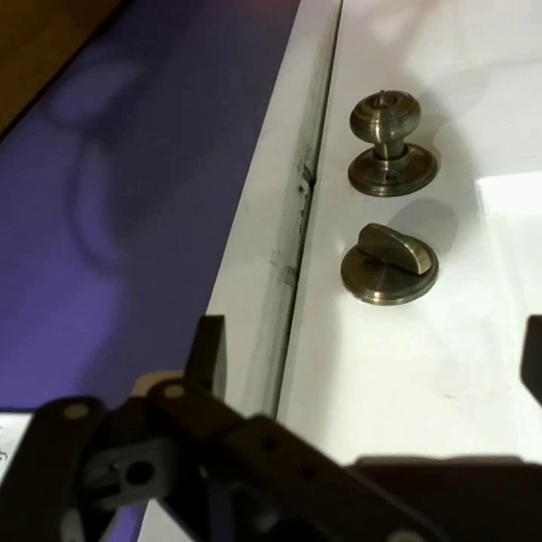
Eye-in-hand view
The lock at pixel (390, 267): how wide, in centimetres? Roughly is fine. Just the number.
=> 6
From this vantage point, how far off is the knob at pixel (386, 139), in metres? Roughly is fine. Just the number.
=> 0.40
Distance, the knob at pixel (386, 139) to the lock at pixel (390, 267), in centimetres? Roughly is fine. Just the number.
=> 11
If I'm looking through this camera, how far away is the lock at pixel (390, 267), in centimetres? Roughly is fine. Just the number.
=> 35
